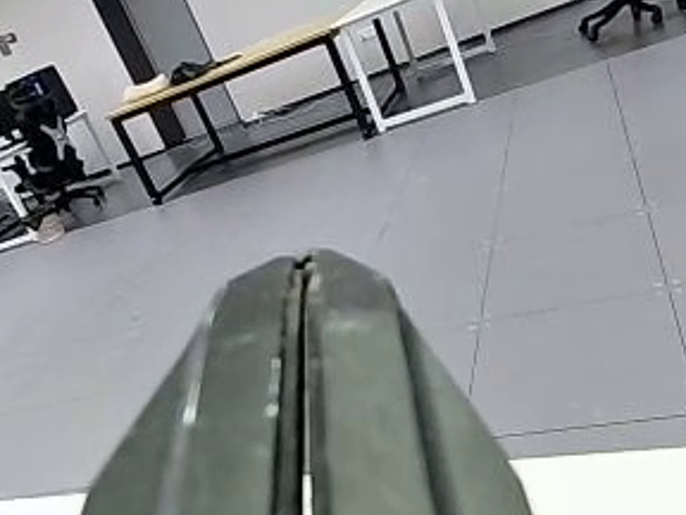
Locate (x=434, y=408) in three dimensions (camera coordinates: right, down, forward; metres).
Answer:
(0.008, 0.014, 0.069)

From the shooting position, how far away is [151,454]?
6.7 centimetres

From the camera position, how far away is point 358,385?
0.228ft

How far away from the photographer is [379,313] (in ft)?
0.253

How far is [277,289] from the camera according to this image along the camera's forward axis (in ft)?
0.274

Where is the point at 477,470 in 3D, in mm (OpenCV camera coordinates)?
(12, 18, 65)

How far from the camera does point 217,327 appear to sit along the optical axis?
0.079m

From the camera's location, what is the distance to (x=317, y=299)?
0.265ft

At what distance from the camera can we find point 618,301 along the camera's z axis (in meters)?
1.638

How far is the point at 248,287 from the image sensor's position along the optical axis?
0.086 m

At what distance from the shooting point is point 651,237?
181.0 centimetres
